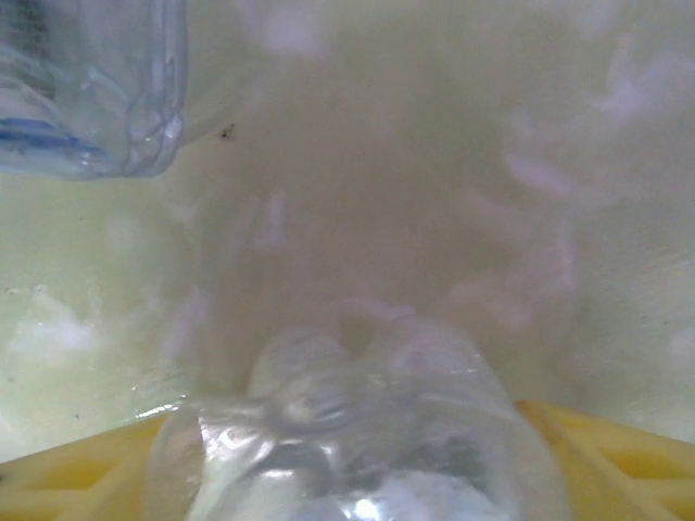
Operator: Tell me: point (567, 474) or point (68, 282), which is nearer the camera?
Robot: Point (567, 474).
Operator: Please tell me the depth of point (307, 385) as seen from the camera.
Robot: About 0.10 metres.
Operator: At what distance from the camera does point (533, 147) appear?
Robot: About 0.09 metres.
